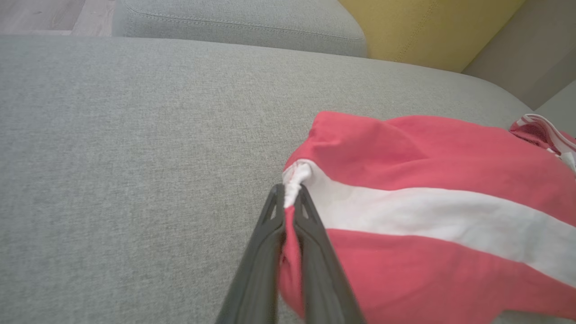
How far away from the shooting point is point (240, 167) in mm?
162

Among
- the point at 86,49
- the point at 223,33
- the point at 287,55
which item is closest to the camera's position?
the point at 86,49

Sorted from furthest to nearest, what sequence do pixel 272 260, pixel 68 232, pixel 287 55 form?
pixel 287 55
pixel 68 232
pixel 272 260

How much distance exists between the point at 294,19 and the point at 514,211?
19.25 inches

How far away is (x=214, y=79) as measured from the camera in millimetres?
219

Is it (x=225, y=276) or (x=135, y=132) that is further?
(x=135, y=132)

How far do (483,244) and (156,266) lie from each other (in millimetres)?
180

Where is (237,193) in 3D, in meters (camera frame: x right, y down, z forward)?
(-0.034, 0.015, 0.150)

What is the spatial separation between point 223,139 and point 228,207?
0.191 ft

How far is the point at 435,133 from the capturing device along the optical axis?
157mm

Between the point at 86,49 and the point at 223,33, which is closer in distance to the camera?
the point at 86,49

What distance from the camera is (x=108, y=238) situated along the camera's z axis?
0.386 feet

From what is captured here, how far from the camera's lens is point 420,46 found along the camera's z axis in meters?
0.521

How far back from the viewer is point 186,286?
115mm

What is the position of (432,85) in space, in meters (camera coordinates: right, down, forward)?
(0.230, -0.137, 0.344)

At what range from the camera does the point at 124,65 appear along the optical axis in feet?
0.673

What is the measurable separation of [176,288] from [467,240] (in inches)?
6.21

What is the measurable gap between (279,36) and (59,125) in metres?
0.403

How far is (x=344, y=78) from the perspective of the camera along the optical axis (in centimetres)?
28.4

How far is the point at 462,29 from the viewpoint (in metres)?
0.501

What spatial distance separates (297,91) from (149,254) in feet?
0.646

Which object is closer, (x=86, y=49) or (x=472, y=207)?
(x=472, y=207)

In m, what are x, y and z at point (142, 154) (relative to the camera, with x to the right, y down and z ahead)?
(-0.101, -0.012, 0.150)
